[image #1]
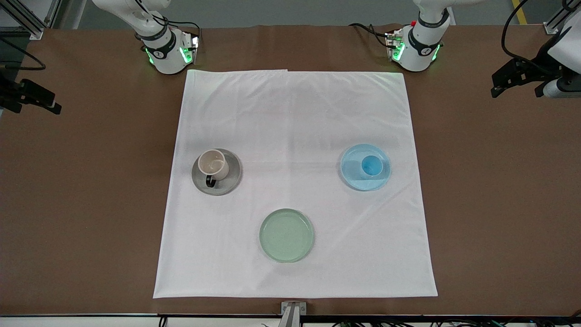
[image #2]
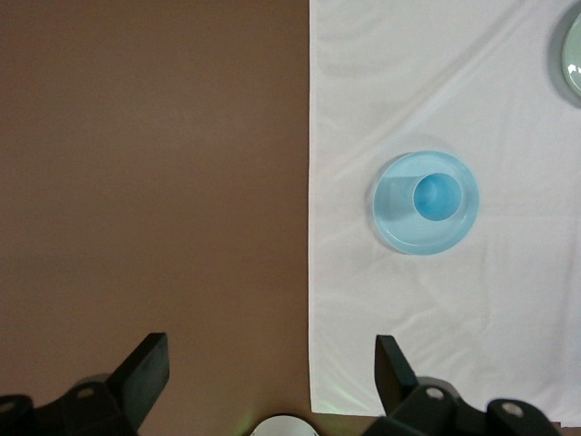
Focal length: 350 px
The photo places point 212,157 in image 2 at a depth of 620 millimeters.
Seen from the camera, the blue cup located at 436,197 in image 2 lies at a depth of 606 millimeters.
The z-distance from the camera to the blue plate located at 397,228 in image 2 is 629 millimeters.
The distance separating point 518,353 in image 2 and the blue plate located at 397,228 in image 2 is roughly 350 millimeters.
